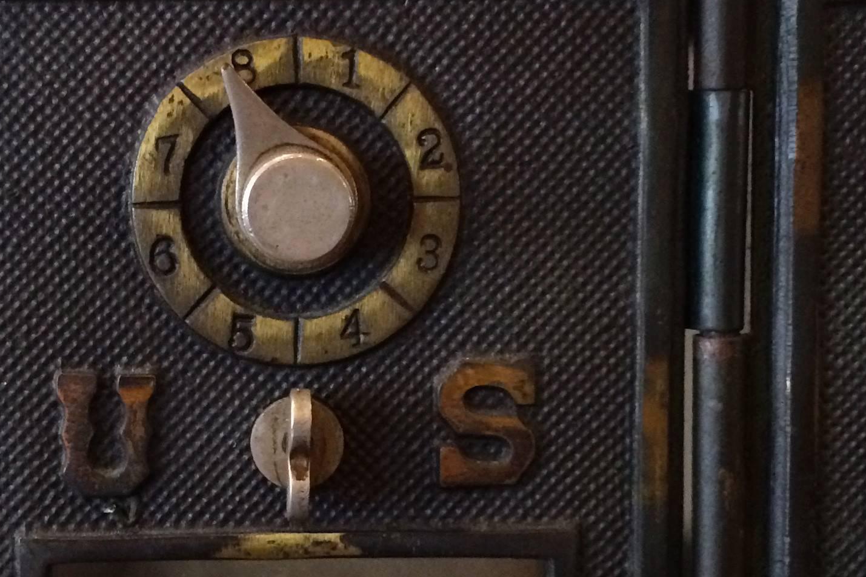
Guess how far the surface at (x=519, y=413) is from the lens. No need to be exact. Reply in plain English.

Depth: 28 centimeters.

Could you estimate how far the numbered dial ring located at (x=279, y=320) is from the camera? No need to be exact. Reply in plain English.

Depth: 28 centimeters.

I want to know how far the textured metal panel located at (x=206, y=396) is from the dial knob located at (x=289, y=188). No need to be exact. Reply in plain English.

They're about 3 centimeters apart.

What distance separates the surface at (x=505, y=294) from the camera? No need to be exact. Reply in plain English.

Looks like 28 centimeters.

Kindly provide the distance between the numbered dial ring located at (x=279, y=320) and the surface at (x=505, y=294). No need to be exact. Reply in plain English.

They're about 3 centimeters apart.

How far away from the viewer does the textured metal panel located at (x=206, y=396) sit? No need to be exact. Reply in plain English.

Approximately 28 centimeters.

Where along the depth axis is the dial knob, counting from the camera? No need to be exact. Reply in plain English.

The dial knob sits about 27 centimeters away.

